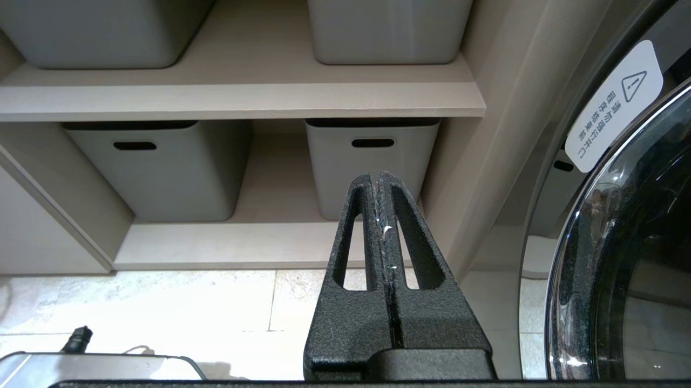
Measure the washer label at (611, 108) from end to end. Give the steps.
True size ≈ 9.2 cm
Endpoints: (569, 156), (656, 60)
Apparent size = √((656 - 569)² + (156 - 60)²) = 130 px
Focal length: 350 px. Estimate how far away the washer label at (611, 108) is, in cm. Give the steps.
Distance = focal length × true size / apparent size = 350 × 9.2 / 130 = 24.8 cm
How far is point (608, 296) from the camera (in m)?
0.296
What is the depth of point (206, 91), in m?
0.506
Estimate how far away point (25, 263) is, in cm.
71.9
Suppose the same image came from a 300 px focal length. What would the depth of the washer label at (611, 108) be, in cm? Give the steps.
Distance = focal length × true size / apparent size = 300 × 9.2 / 130 = 21.2 cm
